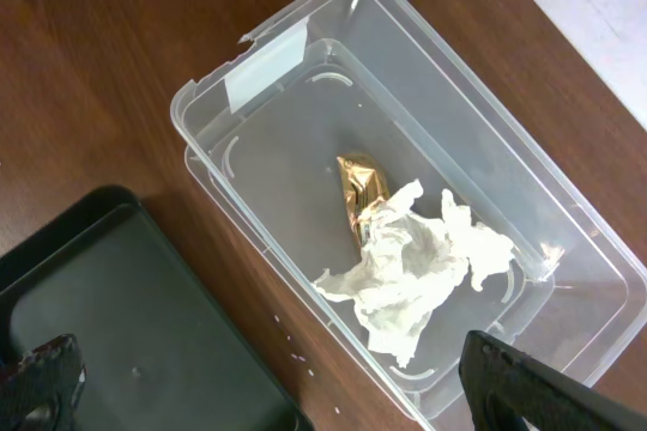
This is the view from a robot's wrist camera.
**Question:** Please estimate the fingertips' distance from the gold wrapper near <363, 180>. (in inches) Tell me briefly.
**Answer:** Around 10.1 in, I'd say.

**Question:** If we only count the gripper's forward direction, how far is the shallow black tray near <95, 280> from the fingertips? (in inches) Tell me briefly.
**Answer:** About 8.1 in along the axis.

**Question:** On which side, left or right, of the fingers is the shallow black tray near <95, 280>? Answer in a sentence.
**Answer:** I'm going with left.

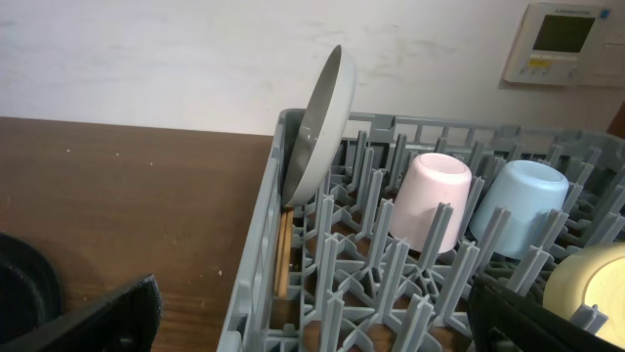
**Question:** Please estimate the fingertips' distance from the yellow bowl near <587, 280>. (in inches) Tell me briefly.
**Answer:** Around 8.9 in, I'd say.

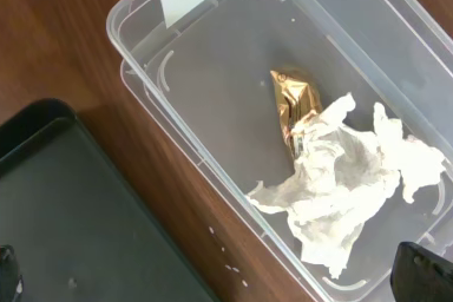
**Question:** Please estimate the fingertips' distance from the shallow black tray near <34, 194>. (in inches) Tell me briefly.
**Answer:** Around 11.3 in, I'd say.

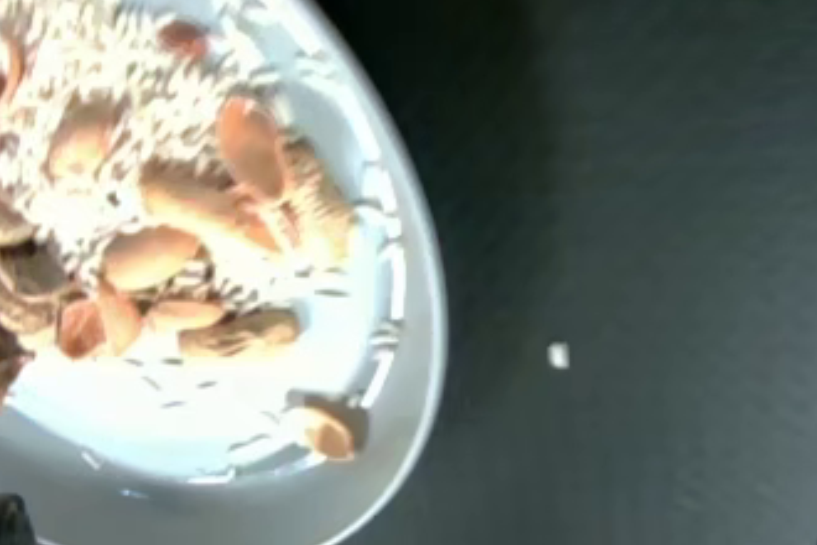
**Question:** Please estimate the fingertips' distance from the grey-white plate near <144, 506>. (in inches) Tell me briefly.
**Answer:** Around 6.1 in, I'd say.

